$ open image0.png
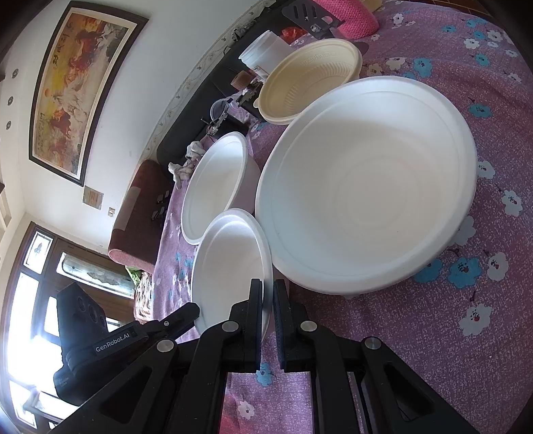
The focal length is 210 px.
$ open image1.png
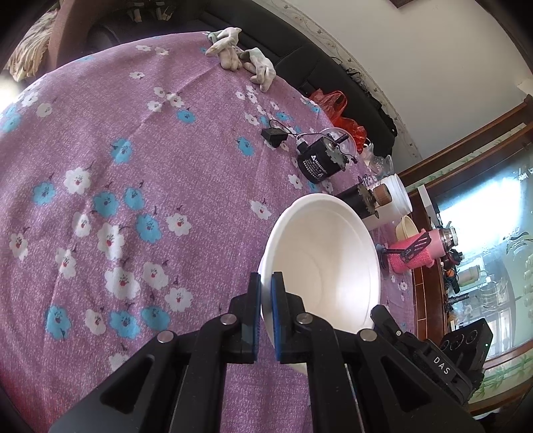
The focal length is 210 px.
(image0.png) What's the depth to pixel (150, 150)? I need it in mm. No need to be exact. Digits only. 1710
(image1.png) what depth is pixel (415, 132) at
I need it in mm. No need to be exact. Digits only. 1286
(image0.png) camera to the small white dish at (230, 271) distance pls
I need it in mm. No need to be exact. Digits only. 190
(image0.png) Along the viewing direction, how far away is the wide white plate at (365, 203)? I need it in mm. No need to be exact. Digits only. 143
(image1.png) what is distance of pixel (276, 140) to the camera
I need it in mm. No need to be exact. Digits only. 277
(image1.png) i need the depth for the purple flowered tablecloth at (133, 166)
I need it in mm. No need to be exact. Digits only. 143
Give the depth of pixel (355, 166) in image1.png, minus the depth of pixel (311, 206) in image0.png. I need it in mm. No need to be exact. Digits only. 303
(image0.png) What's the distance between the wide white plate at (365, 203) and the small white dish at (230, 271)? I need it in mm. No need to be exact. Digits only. 133
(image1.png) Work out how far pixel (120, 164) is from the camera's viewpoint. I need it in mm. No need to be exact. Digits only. 135
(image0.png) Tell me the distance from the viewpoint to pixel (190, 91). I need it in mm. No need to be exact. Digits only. 1400
